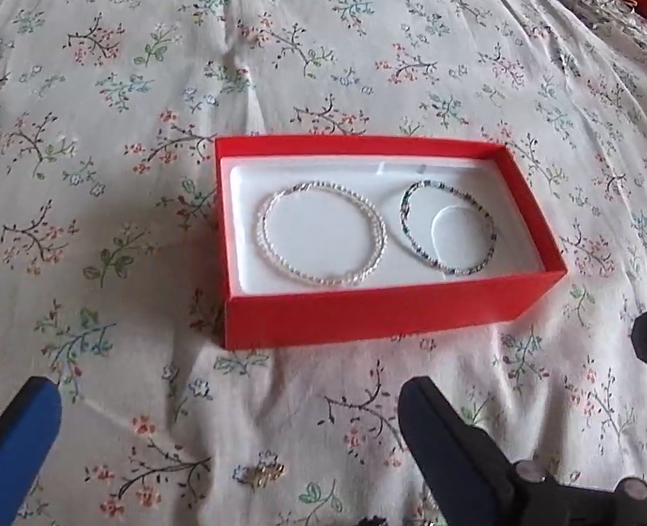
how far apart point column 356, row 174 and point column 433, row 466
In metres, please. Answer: 0.172m
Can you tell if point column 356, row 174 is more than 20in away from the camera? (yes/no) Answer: no
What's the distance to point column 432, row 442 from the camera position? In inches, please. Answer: 3.9in
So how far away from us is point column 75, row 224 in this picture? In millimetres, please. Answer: 226mm
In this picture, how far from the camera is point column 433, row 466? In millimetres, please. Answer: 97mm
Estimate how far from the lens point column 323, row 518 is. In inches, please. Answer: 7.1in
